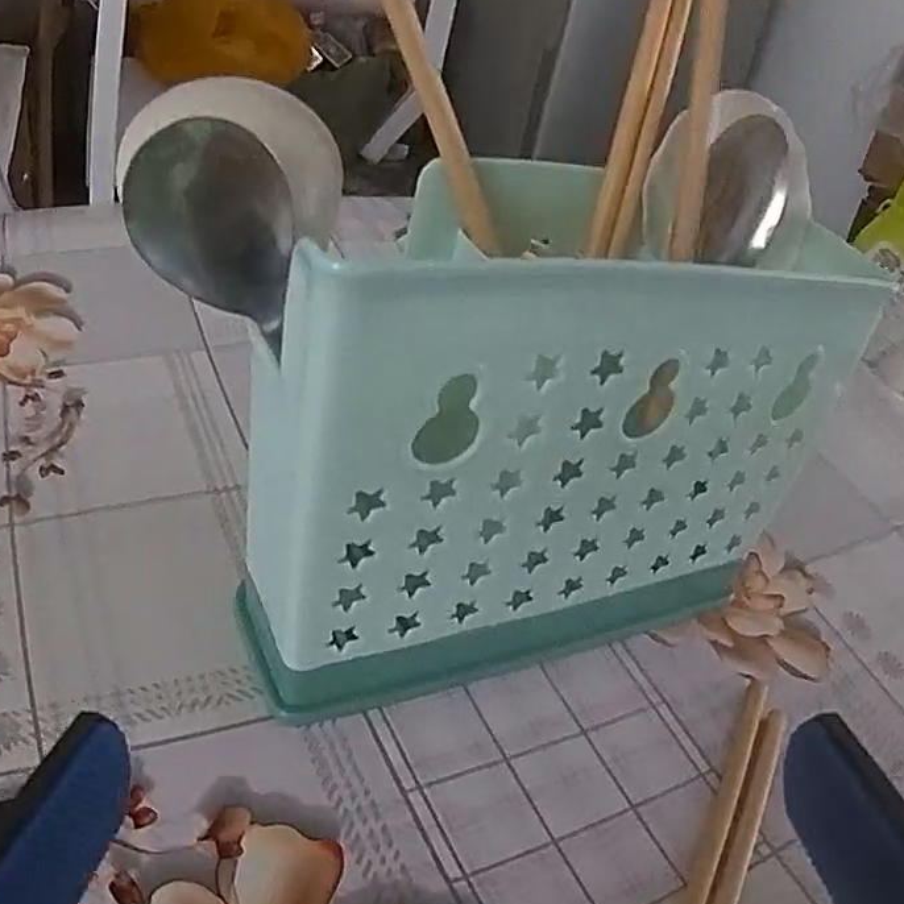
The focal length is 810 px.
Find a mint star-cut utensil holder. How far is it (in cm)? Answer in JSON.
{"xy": [501, 464], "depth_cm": 19.5}
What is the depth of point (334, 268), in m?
0.140
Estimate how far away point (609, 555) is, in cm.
24.7
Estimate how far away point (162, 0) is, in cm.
134.6
